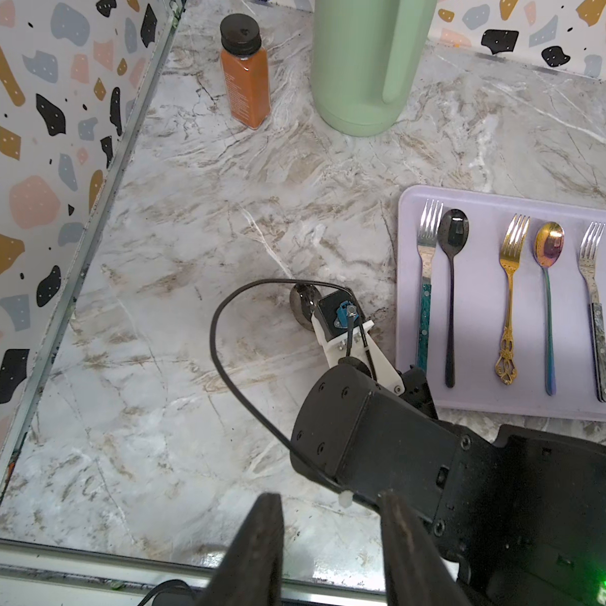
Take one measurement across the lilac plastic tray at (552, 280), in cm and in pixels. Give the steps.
True size: about 27.0 cm
Edges: (540, 415), (559, 204)
Size in pixels = sqrt((559 - 540)^2 + (415 - 204)^2) = 212 px
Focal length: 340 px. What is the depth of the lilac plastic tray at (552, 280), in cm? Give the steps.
Distance = focal length * true size / size in pixels = 340 * 27.0 / 212 = 43.3 cm
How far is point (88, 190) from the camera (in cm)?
43.8
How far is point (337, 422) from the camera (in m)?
0.153
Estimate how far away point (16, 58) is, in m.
0.324
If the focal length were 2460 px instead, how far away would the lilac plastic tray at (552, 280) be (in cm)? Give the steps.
Distance = focal length * true size / size in pixels = 2460 * 27.0 / 212 = 313.3 cm
